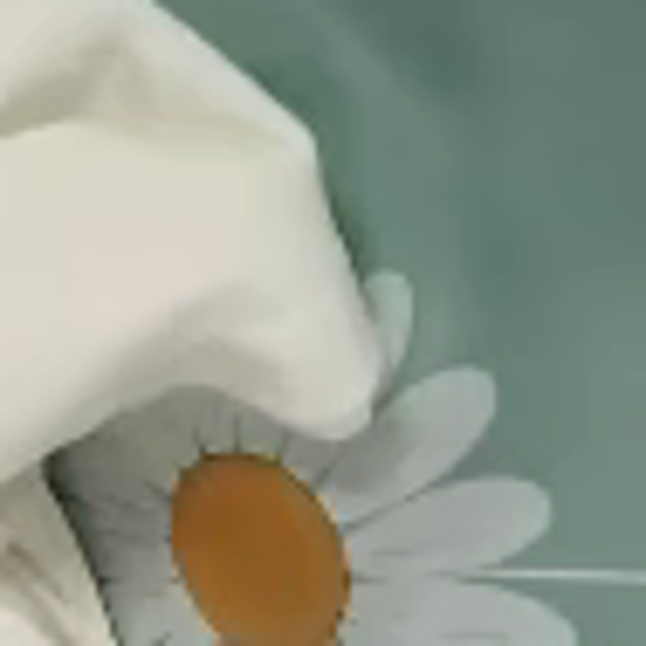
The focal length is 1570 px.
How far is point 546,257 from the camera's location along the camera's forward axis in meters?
0.23

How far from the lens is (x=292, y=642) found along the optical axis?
0.29 m

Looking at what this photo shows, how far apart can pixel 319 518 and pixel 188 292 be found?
4.8 cm

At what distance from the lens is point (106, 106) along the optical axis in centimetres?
26.5

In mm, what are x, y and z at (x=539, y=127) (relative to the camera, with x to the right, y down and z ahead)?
(31, -28, 227)

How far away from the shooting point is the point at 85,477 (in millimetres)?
305

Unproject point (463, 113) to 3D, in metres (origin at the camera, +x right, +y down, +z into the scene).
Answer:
(0.021, -0.031, 0.234)

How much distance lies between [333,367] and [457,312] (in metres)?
0.02

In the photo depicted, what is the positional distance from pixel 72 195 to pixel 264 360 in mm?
44

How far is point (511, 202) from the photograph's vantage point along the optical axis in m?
0.23

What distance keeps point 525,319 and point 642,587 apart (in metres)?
0.04

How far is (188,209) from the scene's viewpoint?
0.26m

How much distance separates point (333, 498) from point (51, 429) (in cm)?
5.0

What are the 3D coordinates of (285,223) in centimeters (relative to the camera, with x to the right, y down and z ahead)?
(-0.6, -1.6, 24.9)

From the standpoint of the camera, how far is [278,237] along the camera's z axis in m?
0.25

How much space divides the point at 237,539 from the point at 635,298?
95mm

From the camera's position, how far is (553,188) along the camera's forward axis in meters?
0.23

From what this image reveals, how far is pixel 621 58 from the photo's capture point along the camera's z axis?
0.22 m
